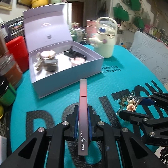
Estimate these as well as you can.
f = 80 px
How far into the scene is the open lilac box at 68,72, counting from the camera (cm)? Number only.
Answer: 19.5
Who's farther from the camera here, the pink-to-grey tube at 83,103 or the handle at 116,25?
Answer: handle
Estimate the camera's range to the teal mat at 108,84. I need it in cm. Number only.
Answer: 23.7
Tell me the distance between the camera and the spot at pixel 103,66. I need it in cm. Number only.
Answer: 30.3
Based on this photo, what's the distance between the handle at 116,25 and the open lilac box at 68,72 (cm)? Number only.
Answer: 26.9
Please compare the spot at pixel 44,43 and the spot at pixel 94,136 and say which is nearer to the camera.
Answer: spot at pixel 94,136
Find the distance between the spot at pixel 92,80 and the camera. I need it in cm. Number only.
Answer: 24.4
